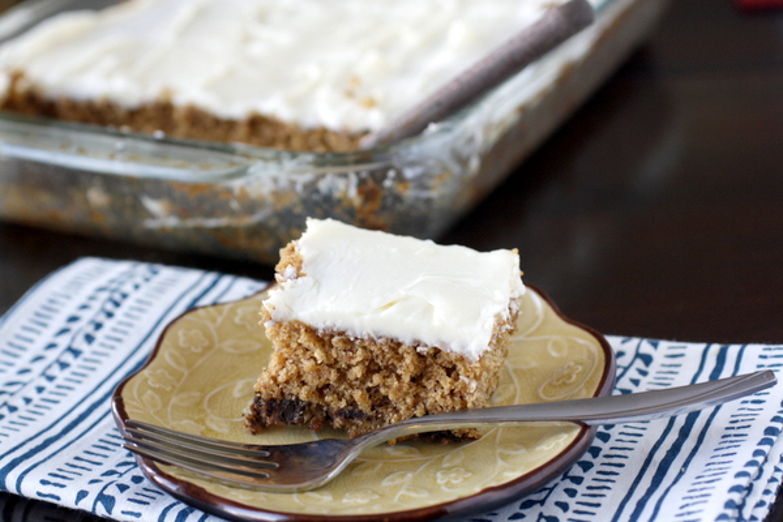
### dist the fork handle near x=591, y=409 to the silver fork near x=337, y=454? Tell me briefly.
approx 7.3 cm

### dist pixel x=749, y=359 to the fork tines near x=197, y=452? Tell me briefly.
approx 17.1 cm

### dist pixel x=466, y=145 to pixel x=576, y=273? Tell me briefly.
approx 6.6 cm

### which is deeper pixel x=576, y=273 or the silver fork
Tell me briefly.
Pixel x=576, y=273 is further.

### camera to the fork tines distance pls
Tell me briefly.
Its depth is about 40.5 cm.

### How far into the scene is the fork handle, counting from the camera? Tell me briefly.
It's 39.7 cm away.

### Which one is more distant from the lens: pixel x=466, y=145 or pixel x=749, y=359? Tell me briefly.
I'd go with pixel x=466, y=145.

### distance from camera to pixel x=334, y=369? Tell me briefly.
43.2 cm from the camera.

